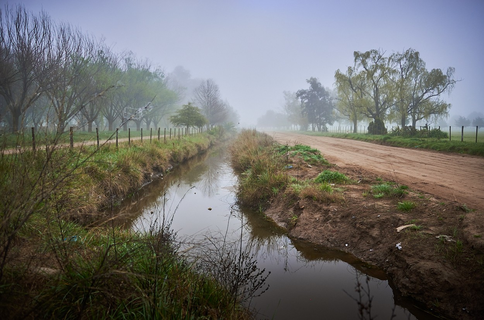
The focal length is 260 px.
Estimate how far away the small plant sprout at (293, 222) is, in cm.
577.3
